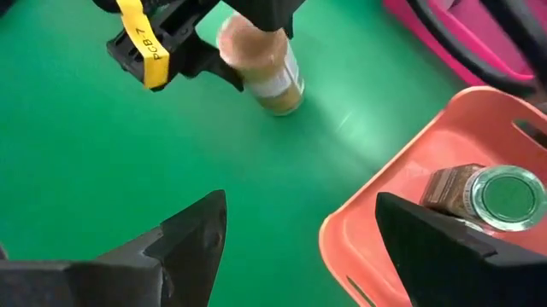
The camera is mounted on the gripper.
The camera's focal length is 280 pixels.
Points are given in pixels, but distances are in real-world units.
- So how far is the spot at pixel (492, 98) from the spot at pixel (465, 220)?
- 10.7 centimetres
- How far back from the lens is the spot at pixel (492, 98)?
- 23.0 centimetres
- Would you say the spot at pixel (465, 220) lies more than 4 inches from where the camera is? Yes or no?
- Yes
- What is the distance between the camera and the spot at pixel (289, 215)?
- 32.4 centimetres
